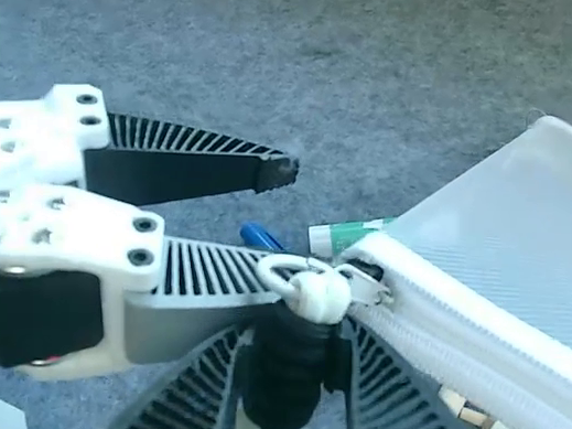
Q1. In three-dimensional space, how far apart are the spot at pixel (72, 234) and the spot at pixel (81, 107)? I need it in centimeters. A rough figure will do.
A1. 5 centimeters

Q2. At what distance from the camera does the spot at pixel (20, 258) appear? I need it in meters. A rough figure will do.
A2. 0.10 meters

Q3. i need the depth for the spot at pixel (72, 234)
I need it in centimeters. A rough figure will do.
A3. 11 centimeters

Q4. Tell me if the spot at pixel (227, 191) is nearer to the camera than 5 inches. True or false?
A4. false

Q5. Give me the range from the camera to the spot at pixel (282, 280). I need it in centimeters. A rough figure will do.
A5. 12 centimeters

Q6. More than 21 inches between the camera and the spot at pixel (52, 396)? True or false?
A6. false

